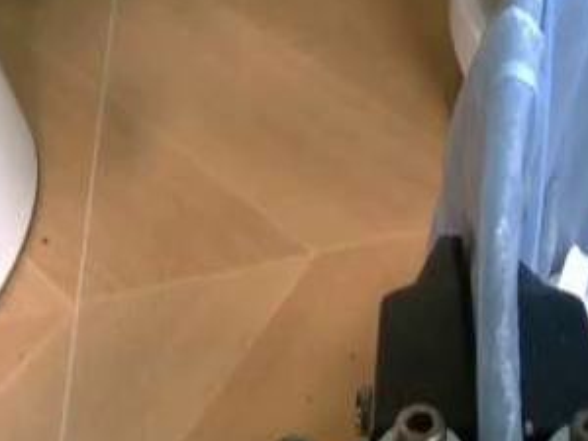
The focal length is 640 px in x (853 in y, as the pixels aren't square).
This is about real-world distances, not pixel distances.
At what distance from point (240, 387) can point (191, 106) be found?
0.249 m

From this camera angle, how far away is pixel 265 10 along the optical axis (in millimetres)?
721

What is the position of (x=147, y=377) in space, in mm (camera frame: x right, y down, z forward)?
(-110, 92, 519)

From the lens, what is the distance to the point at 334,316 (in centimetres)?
51.9

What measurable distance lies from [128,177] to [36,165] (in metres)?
0.085

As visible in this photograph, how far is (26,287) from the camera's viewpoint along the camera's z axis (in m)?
0.581

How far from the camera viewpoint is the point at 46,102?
69.8 centimetres

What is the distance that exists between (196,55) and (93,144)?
4.90 inches

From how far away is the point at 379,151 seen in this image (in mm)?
598

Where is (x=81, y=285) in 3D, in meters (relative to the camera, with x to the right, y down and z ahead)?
(-0.174, 0.042, 0.574)

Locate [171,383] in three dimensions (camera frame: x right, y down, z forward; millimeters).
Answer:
(-92, 95, 513)

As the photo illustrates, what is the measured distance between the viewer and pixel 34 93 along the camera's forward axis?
70.8 centimetres

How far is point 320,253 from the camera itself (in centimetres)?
55.1

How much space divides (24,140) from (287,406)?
0.309 m

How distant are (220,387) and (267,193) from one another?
0.149 metres

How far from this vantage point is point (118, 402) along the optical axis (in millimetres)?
512

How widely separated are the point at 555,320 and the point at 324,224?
0.462 metres

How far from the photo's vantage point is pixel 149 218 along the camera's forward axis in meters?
0.600
